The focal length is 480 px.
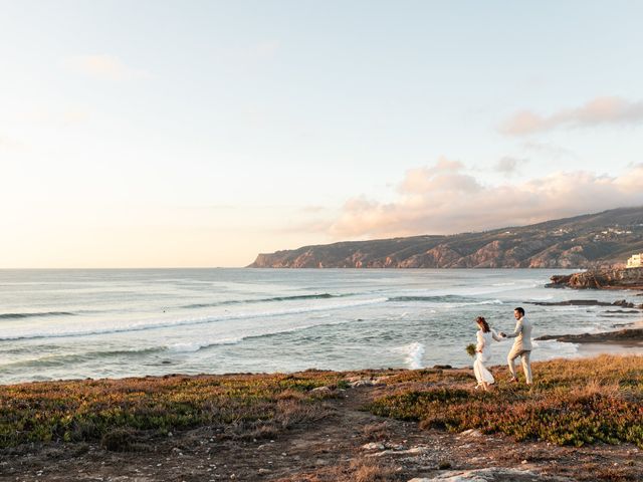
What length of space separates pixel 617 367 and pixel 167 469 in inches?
725

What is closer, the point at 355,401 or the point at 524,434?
the point at 524,434

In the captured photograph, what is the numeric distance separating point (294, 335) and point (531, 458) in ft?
119

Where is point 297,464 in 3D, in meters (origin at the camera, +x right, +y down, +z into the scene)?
(-0.41, 3.93, 8.47)

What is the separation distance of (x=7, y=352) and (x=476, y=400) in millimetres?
36229

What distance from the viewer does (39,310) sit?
6606cm

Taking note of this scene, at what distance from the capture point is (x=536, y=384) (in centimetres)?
1481

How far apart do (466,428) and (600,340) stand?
3216cm

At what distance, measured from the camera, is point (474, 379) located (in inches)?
714

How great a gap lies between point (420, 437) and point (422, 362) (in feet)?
71.1

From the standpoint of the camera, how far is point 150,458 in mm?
8984

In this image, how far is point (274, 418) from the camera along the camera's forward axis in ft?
37.6

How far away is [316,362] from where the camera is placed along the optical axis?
32.0 meters

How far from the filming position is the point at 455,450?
8828 millimetres

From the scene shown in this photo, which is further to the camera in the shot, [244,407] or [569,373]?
[569,373]

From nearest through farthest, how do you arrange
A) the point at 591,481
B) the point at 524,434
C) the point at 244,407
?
the point at 591,481
the point at 524,434
the point at 244,407

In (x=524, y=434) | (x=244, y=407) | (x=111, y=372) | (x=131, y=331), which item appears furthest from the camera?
(x=131, y=331)

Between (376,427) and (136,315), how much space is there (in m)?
55.8

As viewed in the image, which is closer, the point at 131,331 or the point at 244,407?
the point at 244,407

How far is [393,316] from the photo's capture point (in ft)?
188

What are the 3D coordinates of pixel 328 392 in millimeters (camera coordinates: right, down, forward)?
(204, 4735, 15102)

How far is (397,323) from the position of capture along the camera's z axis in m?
50.8

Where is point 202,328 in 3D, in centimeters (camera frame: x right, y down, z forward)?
(-1217, 899, 4931)
